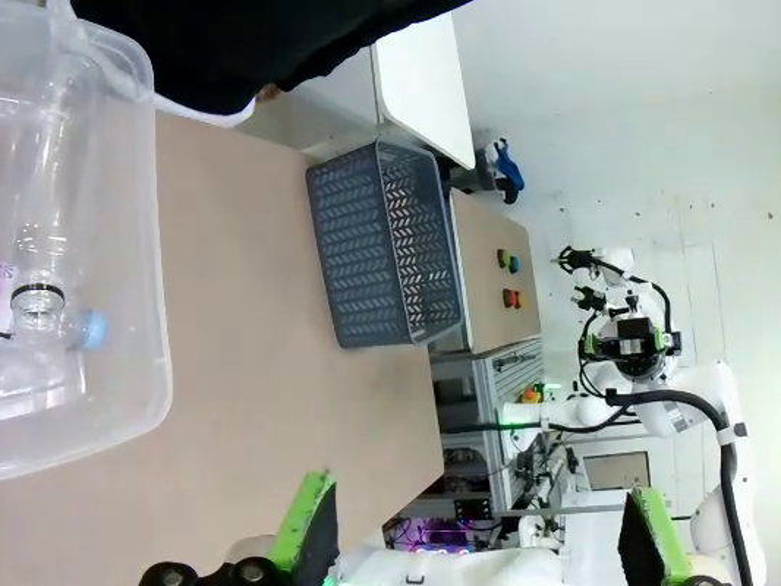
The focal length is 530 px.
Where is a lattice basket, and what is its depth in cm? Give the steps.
Pixel: (380, 240)
Edges: (369, 144), (402, 343)
Apparent size = √((402 − 369)² + (343 − 144)²) = 202 px
Physical size ≈ 28.4 cm
Depth = focal length × physical size / apparent size = 530 × 28.4 / 202 = 74.5 cm
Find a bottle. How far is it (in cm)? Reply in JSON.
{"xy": [35, 302], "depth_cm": 35.1}
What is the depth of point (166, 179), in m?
0.501
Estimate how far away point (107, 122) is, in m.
0.421
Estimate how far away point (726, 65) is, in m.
2.408
